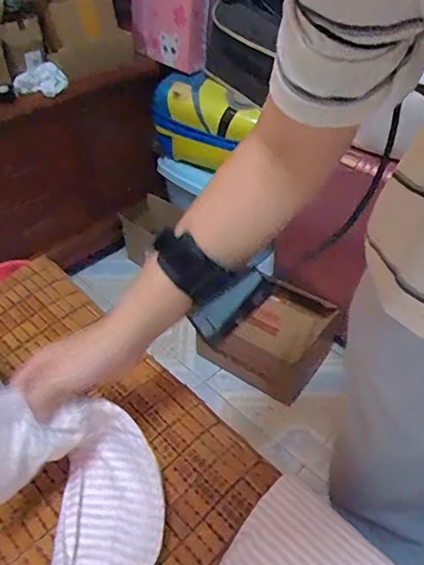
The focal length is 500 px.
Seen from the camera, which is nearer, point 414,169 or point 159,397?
point 414,169

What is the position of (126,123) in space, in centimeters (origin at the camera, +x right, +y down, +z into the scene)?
(-25.5, -47.2, 145.2)

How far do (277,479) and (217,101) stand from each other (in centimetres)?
93.8

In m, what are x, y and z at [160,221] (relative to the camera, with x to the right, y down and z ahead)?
(-0.164, -0.197, 1.584)

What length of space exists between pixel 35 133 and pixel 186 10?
1.581ft

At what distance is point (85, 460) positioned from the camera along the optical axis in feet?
1.70

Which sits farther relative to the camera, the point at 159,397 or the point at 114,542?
the point at 159,397

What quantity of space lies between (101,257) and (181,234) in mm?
1201

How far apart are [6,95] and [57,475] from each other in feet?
2.98

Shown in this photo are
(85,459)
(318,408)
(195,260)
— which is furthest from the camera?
(318,408)

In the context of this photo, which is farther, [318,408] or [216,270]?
[318,408]

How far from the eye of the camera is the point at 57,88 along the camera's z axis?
118.1cm

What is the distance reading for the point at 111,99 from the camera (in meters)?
1.33

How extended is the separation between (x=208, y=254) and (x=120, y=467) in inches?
9.29

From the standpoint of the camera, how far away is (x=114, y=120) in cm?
141.6

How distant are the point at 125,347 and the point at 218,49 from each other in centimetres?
93.9

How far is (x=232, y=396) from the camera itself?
119.6 centimetres

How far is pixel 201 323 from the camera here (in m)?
0.40

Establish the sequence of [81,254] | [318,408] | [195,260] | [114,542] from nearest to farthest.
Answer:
[195,260] → [114,542] → [318,408] → [81,254]

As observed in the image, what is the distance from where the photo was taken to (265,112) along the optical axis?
0.38m

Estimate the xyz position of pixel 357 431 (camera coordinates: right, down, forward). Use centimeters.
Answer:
(16.9, 17.3, 58.7)

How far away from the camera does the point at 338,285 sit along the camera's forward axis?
3.960 feet

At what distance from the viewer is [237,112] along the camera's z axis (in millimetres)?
1203
